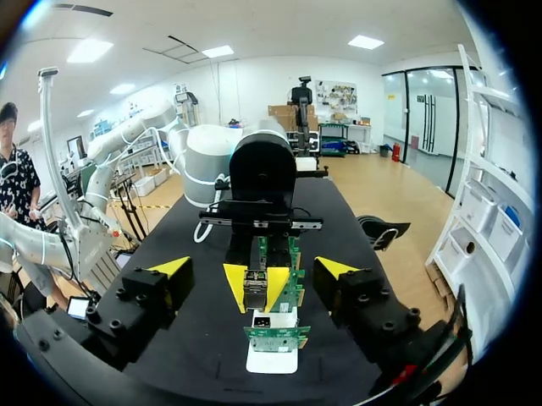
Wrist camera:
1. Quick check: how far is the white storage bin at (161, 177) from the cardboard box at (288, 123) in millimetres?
Around 2888 mm.
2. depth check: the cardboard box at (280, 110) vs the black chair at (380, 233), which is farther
The cardboard box.
